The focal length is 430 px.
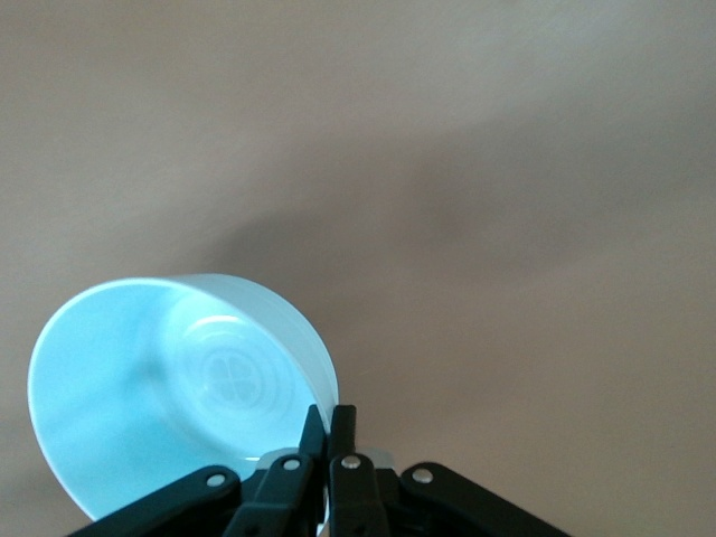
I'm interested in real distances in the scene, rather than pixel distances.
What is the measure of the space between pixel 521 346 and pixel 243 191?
26.7 cm

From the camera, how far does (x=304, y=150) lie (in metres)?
0.335

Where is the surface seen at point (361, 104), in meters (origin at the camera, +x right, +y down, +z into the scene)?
(0.001, -0.122, 0.318)

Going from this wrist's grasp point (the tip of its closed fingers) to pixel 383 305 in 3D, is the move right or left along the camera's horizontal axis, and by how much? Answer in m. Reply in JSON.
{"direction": "right", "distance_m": 0.030}

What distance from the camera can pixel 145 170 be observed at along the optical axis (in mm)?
358

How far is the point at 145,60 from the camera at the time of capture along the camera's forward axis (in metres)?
0.327

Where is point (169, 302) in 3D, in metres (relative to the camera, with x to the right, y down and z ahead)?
(-0.082, 0.014, 0.185)

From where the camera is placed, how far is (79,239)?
389 mm

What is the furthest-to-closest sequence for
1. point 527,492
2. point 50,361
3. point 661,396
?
point 527,492, point 661,396, point 50,361

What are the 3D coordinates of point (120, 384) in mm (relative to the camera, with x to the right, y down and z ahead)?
(-104, 49, 186)

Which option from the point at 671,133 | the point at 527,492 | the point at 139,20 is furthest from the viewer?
the point at 527,492

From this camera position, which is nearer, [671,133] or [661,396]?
[671,133]

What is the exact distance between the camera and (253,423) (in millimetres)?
200

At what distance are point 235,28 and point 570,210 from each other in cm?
28.1

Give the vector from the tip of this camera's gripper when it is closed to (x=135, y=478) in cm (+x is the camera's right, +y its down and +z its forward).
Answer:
(-8.4, 2.8, 1.7)

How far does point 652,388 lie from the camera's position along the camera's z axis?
367mm

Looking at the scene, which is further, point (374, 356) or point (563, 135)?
point (374, 356)

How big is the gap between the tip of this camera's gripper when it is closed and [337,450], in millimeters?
39

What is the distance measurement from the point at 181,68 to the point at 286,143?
96 mm

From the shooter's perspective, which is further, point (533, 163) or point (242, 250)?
point (242, 250)

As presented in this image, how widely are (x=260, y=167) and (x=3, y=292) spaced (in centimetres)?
29.4

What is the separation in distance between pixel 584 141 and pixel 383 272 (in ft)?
0.584

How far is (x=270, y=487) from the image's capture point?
0.106 metres

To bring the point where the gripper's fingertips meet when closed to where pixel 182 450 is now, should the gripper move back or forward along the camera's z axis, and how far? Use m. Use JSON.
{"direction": "forward", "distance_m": 0.033}

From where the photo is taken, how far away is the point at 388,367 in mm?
395

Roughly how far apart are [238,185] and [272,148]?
4.2 centimetres

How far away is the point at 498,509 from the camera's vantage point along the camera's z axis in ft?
0.313
